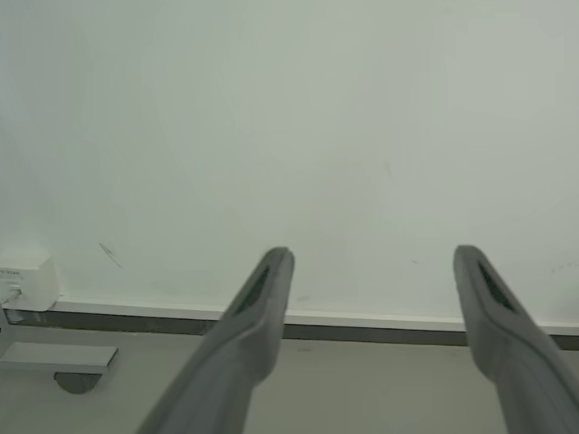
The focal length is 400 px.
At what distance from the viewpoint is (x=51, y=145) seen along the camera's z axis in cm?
68.5

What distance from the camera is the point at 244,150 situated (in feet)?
2.144

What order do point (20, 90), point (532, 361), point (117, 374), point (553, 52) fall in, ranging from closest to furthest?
point (532, 361) < point (553, 52) < point (20, 90) < point (117, 374)

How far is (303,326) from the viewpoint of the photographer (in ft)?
2.619

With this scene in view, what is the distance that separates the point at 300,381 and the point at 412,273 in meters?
0.286

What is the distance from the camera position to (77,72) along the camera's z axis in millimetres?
632

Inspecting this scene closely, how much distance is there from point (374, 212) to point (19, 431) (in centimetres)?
63.8

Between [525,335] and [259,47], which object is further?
[259,47]

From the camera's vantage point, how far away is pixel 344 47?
571 mm

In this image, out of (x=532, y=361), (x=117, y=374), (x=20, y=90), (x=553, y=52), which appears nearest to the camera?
(x=532, y=361)

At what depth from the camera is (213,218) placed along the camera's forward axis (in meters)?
0.711

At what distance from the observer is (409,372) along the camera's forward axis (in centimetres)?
73.4

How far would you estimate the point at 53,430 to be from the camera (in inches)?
25.39

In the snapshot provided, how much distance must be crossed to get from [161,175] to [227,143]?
0.124m

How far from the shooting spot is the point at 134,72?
2.042 feet

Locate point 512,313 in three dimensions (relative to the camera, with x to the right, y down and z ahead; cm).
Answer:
(4.7, 2.0, 7.6)

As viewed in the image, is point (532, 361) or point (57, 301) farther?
point (57, 301)

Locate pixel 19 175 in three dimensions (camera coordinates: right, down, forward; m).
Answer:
(-0.428, -0.065, 0.714)

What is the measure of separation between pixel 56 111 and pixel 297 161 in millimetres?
366

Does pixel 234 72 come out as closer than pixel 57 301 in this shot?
Yes

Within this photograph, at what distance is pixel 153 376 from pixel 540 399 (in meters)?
0.770

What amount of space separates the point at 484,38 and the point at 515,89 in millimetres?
93

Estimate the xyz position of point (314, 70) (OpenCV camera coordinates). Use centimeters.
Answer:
(3.9, -21.4, 59.0)
